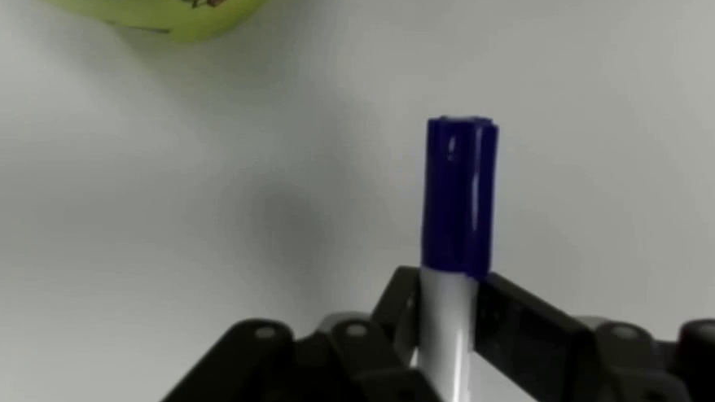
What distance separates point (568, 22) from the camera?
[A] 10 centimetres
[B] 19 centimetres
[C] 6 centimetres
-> [B] 19 centimetres
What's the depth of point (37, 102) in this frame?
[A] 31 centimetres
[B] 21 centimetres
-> [B] 21 centimetres
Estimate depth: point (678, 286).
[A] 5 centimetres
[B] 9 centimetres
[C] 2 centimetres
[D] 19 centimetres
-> [D] 19 centimetres
